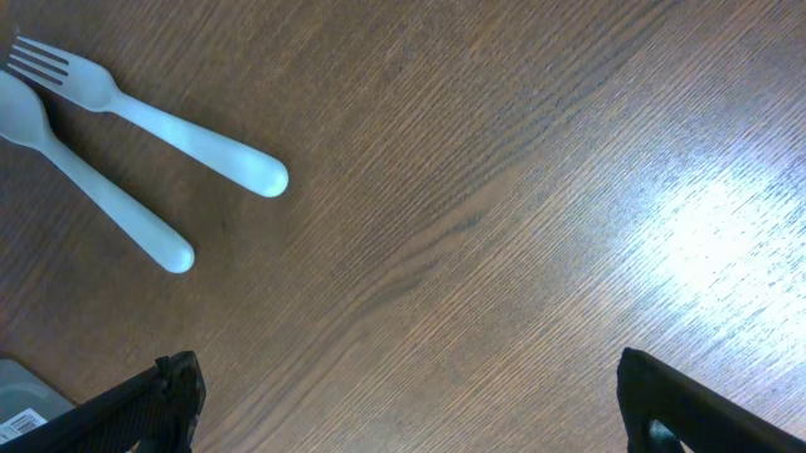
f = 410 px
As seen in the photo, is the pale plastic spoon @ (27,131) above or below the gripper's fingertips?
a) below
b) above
b) above
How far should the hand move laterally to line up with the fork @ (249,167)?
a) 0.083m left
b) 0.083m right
a) 0.083m left
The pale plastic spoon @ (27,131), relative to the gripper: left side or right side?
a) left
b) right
a) left
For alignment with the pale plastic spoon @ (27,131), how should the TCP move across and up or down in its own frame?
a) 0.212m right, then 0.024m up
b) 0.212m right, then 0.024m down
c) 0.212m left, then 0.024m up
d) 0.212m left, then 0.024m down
c) 0.212m left, then 0.024m up
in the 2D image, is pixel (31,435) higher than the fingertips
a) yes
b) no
b) no
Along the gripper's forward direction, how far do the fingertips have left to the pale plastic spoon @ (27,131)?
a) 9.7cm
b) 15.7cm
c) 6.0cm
b) 15.7cm
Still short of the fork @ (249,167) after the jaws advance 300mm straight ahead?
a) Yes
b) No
b) No
